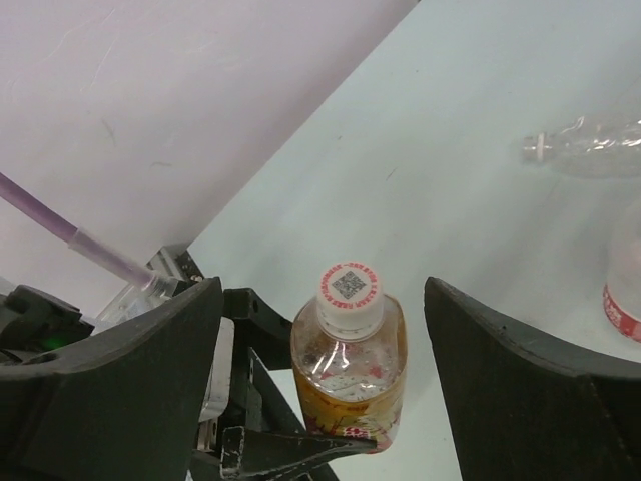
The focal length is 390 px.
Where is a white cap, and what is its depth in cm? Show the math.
Location: (351, 300)
Edge pixels: (350, 263), (350, 339)
Size in the image = 339 - 263 = 76 px
Real size ~ 3.6 cm
Depth = focal length * real size / size in the image = 390 * 3.6 / 76 = 18.5 cm
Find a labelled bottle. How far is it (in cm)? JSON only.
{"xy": [348, 333], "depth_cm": 18.3}
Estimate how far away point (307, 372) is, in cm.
20.2
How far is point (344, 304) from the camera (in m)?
0.172
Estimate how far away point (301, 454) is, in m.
0.230
